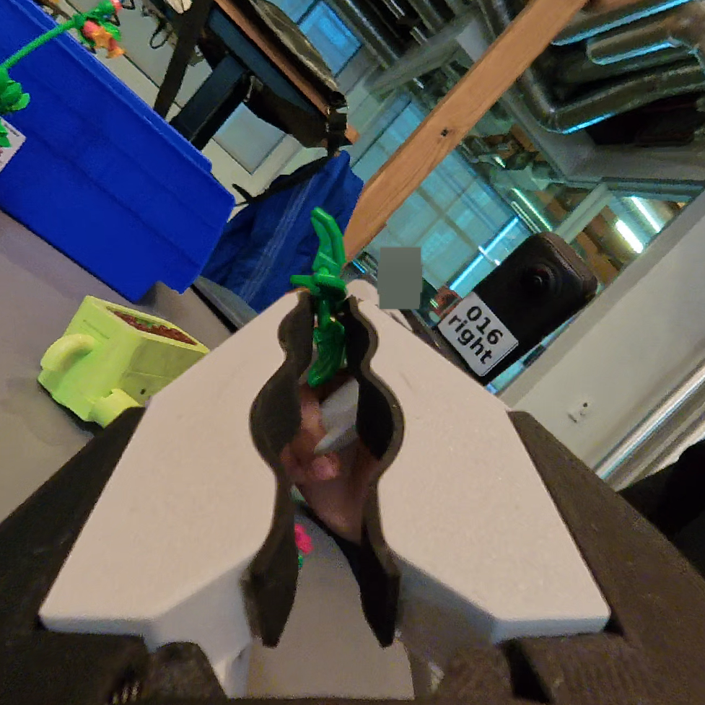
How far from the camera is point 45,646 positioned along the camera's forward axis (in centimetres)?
6.0

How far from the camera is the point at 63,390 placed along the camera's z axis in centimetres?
23.0

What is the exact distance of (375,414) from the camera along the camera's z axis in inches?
4.05

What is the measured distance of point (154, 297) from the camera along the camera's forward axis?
0.452 meters

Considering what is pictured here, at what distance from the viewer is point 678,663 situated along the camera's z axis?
0.061m

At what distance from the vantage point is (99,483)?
3.15 inches

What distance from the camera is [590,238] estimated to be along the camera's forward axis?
472.2cm

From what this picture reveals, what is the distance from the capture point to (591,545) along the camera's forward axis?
0.240 ft

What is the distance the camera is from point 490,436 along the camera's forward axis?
0.295ft
